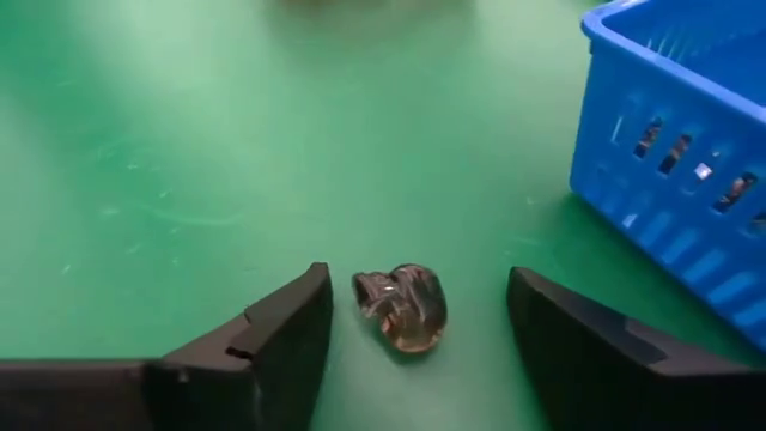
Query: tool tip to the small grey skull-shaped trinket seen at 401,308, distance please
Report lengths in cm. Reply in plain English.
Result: I'd put it at 1.4 cm.
